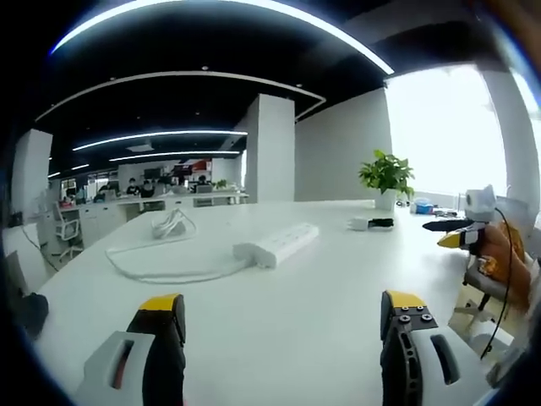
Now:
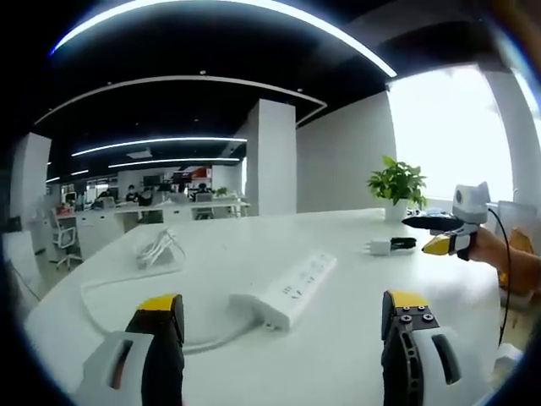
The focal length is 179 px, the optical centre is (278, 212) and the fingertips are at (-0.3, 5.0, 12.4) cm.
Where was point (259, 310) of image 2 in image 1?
[253, 254]
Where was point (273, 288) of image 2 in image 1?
[265, 239]
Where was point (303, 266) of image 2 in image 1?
[290, 230]
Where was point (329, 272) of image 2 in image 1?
[311, 236]
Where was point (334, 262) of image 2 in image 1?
[316, 230]
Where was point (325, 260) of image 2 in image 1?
[310, 229]
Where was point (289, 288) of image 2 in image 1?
[277, 240]
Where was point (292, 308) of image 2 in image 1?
[278, 250]
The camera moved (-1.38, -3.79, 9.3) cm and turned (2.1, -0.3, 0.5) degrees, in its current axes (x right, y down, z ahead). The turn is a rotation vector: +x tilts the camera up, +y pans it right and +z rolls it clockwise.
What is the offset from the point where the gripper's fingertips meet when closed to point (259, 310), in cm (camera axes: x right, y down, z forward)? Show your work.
Match in image 1: (253, 254)
Lens distortion: too large to triangulate
Depth by eye: about 18.6 cm
Right of the camera: about -2.3 cm
Down from the camera: about 11.4 cm
Offset = (right, down, depth) - fingertips = (-2.3, 11.4, 18.6) - (-0.3, 5.0, 12.4) = (-2.0, 6.4, 6.2) cm
If I closed now, would that point be between the fingertips? no
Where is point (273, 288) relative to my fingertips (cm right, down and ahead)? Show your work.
Match in image 1: (265, 239)
Lens distortion: too large to triangulate
Depth by eye: about 21.5 cm
Right of the camera: about -0.7 cm
Down from the camera: about 9.7 cm
Offset = (right, down, depth) - fingertips = (-0.7, 9.7, 21.5) - (-0.3, 5.0, 12.4) = (-0.4, 4.7, 9.1) cm
If I closed now, would that point be between the fingertips? no
